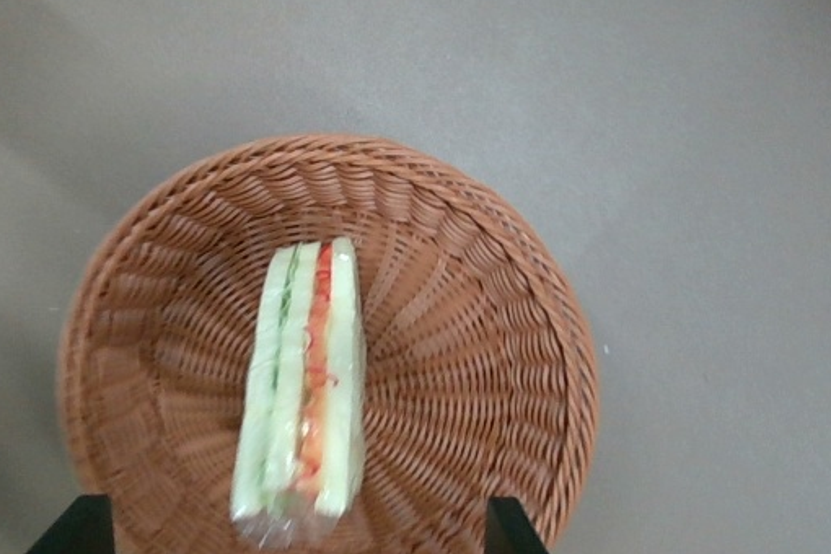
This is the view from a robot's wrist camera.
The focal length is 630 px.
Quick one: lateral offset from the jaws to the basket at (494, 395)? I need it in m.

Right 0.099 m.

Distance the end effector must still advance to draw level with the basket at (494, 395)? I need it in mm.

210 mm.

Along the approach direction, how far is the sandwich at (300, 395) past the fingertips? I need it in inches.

5.0 in.

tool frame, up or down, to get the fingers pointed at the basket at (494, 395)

Down.

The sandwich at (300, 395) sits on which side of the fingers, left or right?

Left.

